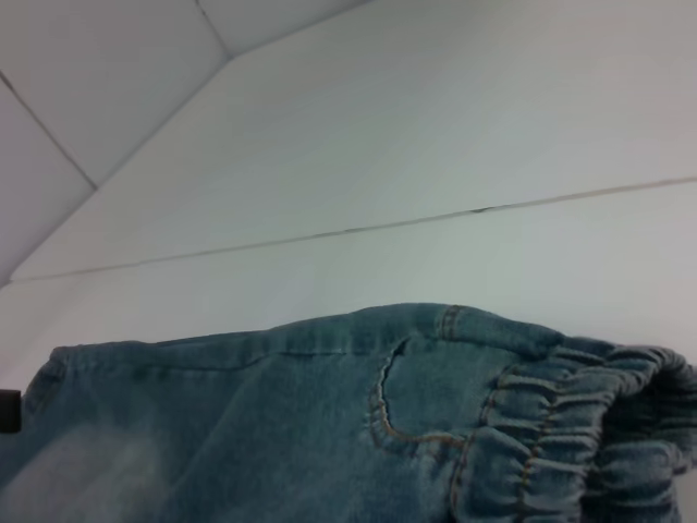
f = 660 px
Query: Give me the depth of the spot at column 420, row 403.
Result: Close to 28.7 centimeters.
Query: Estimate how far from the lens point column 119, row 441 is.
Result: I'd estimate 45.1 centimeters.
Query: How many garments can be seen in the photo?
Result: Just one
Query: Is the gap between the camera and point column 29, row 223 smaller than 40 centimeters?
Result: no
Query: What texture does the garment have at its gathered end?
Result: It is bunched into puckered ridges, with rows of stitching running across them.
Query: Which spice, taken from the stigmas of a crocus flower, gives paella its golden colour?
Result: Saffron
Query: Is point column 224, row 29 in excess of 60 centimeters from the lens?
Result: yes
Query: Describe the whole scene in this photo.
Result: A blue denim garment with an elasticated waist lies across the lower part of the view. Behind it is a plain, pale surface crossed by thin dark seams, and a small dark object pokes in at the left edge.
